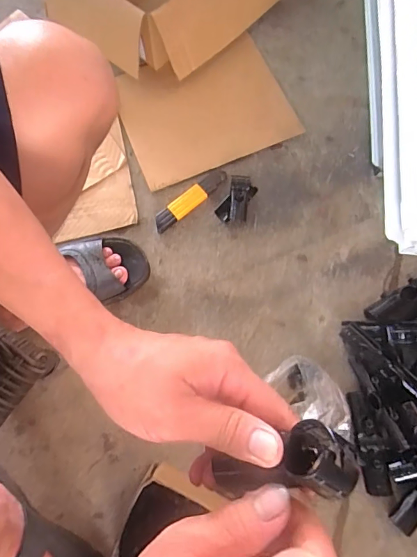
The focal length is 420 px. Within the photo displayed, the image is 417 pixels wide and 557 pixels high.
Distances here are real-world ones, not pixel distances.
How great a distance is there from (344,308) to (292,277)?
93 mm

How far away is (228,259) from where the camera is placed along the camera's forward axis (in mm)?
710

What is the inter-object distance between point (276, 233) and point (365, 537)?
0.447 meters

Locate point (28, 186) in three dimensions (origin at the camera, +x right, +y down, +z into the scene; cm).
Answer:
(-15.7, -8.1, 34.8)

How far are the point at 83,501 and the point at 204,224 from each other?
17.93 inches

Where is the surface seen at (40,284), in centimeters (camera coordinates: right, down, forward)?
(-11.1, 0.3, 27.3)

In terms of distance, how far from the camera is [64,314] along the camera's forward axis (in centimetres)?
27.4

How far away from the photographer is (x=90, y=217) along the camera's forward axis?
719 mm

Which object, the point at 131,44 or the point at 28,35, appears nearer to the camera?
the point at 28,35

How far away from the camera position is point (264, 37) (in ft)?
2.650

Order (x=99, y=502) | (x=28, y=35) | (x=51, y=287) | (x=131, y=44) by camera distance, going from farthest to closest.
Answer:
(x=131, y=44), (x=99, y=502), (x=28, y=35), (x=51, y=287)

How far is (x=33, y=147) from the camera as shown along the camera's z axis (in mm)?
326

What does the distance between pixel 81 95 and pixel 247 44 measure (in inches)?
22.89

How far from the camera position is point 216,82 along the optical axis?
765mm

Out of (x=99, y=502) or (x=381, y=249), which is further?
(x=381, y=249)

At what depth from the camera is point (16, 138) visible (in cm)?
31.8

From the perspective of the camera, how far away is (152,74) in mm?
780

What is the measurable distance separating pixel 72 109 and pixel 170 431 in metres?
0.246

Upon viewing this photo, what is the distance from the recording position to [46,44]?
305 mm

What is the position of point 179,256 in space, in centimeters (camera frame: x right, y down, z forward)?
(-4.9, -4.1, 70.5)

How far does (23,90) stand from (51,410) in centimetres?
50.4

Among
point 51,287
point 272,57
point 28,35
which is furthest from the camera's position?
point 272,57

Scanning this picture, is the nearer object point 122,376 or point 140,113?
point 122,376
